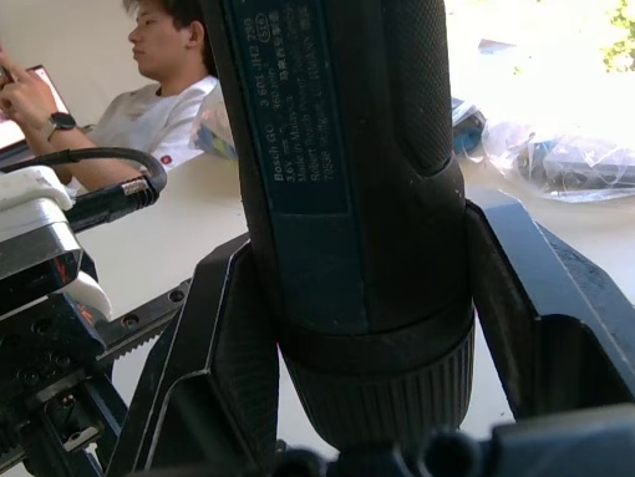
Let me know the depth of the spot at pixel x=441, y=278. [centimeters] 7.7 centimeters
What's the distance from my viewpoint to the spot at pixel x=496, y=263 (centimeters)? 7.0 centimeters
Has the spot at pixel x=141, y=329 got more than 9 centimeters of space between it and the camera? yes
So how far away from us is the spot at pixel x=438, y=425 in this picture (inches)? 3.5 inches
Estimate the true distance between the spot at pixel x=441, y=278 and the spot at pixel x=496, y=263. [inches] 0.4 inches
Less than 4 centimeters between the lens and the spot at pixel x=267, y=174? no
